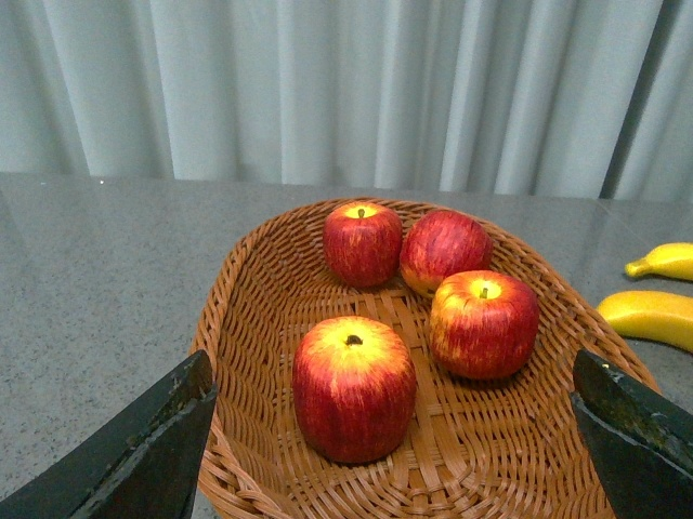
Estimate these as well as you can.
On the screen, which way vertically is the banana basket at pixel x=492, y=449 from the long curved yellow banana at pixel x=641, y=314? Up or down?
down
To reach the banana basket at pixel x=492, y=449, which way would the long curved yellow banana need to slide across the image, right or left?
left
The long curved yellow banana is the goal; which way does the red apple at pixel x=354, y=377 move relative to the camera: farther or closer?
farther
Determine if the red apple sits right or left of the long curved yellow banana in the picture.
left
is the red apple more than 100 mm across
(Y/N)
N
